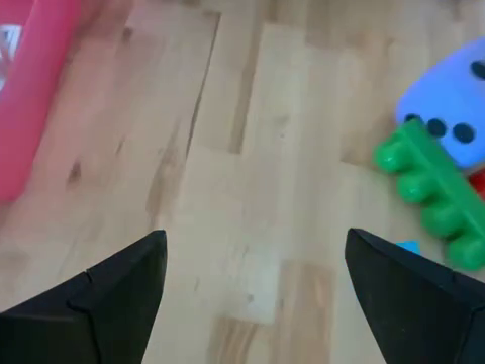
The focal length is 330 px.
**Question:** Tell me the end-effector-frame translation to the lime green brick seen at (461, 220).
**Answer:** 6.7 inches to the right, 2.2 inches down, 5.2 inches forward

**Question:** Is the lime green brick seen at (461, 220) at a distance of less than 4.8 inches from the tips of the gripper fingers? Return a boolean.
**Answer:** false

